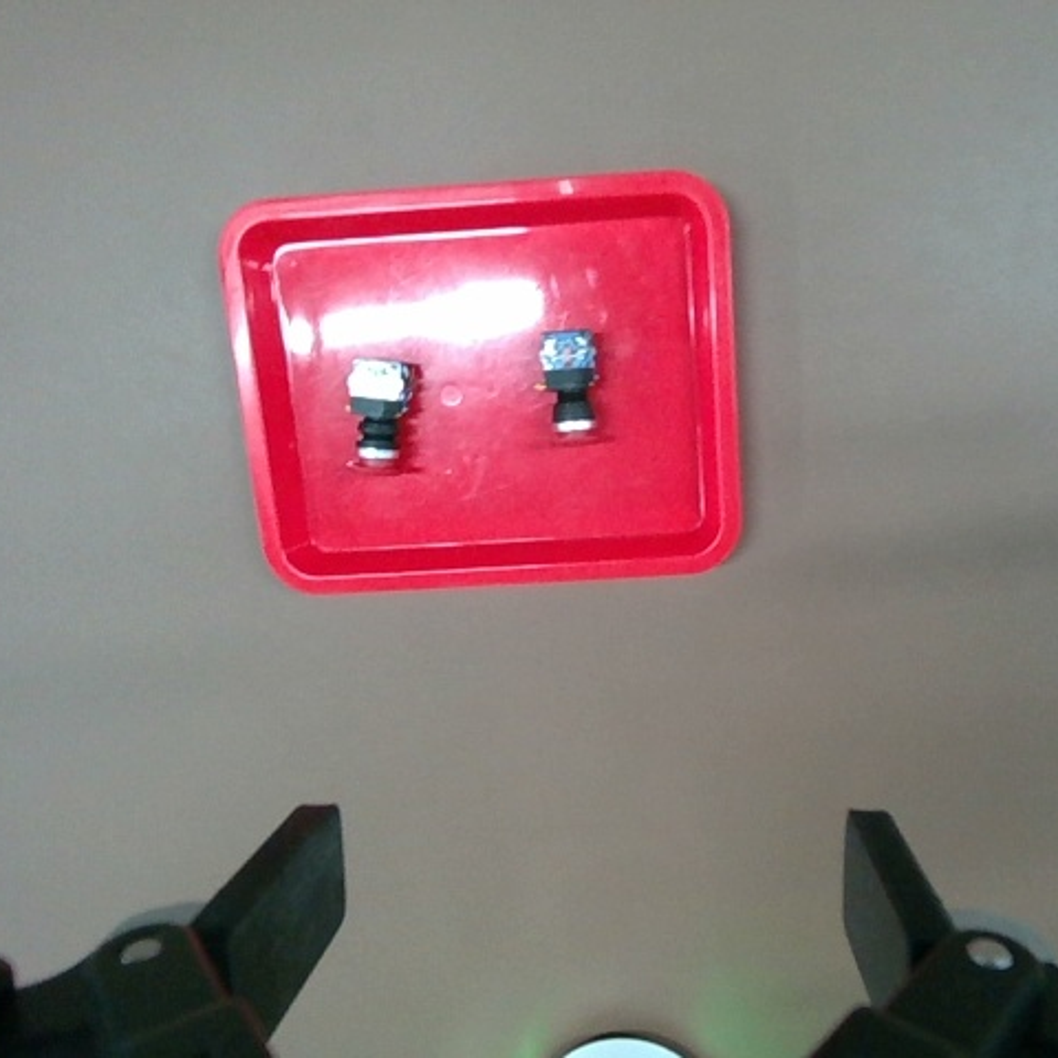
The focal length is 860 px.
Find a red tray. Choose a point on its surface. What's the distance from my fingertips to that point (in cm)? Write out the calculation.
Where the fingertips would meet: pixel (594, 861), depth ≈ 16.4 cm
Red tray: pixel (448, 281), depth ≈ 58.1 cm
Ahead = object depth - fingertip depth = 58.1 - 16.4 = 41.7 cm
Right of the fingertips ≈ -12.6 cm
Down from the fingertips ≈ -23.8 cm
Distance = sqrt(ahead^2 + right^2 + down^2) = sqrt(41.7^2 + (-12.6)^2 + (-23.8)^2) = 49.6 cm
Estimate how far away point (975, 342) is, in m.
0.589
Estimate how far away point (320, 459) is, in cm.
60.7
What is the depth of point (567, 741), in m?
0.651
